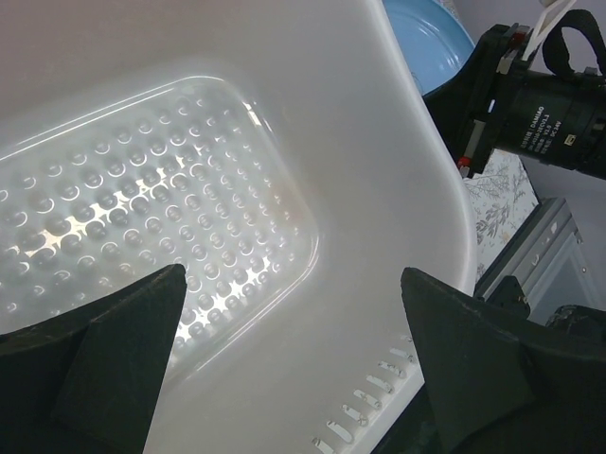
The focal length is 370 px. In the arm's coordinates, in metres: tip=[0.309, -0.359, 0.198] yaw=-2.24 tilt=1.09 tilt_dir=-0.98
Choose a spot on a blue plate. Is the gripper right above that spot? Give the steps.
Blue plate: pixel (436, 46)
Spot straight below the gripper: (182, 275)
Offset right in the image ~ 0.261 m
Offset up in the image ~ 0.263 m
Image right, in the arm's axes = (cos(yaw), sin(yaw)) = (cos(-2.24), sin(-2.24)) = (-0.620, -0.784)
Image up, in the arm's axes = (-sin(yaw), cos(yaw)) = (0.784, -0.620)
Move = offset right * image right + offset up * image up = 0.261 * (-0.620, -0.784) + 0.263 * (0.784, -0.620) = (0.044, -0.368) m
Target = tip + move = (0.309, -0.359) + (0.044, -0.368) = (0.353, -0.727) m
Length of the move = sqrt(0.044**2 + (-0.368)**2) = 0.371 m
Lined up (within 0.02 m)? 0.371 >= 0.02, so no
